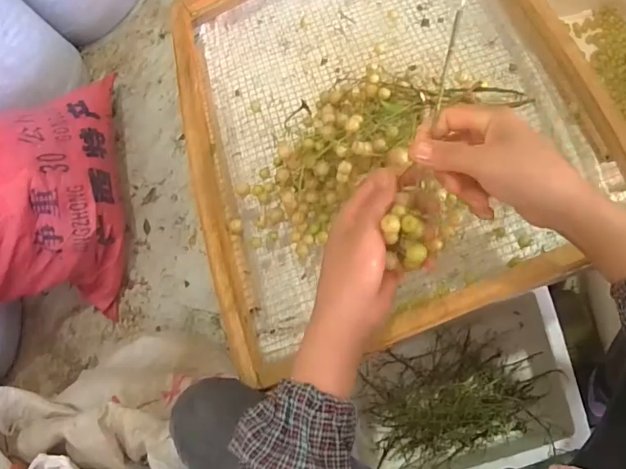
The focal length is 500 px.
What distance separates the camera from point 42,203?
85.2 cm

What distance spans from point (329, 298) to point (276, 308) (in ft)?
0.73

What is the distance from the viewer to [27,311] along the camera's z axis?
1.18 m

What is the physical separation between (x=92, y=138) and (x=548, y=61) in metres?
0.86

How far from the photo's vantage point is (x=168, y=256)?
1073 mm

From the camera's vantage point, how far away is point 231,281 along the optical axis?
52.3 centimetres

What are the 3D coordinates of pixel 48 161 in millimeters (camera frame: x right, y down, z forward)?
(-513, -147, 867)

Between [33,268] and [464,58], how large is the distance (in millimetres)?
859

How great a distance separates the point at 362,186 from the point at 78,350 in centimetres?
96.3

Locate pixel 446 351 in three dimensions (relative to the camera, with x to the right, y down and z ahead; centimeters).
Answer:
(22.2, 19.6, 80.8)

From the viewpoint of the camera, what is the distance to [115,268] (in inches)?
40.47

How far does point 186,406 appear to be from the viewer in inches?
17.26

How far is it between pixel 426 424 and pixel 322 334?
41.0cm

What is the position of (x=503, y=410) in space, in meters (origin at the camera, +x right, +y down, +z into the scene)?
(0.288, 0.270, 0.695)

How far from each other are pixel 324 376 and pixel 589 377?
1.644 ft

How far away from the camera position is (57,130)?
91.4cm

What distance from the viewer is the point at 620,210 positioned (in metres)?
0.30

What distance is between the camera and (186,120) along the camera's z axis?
0.60 metres
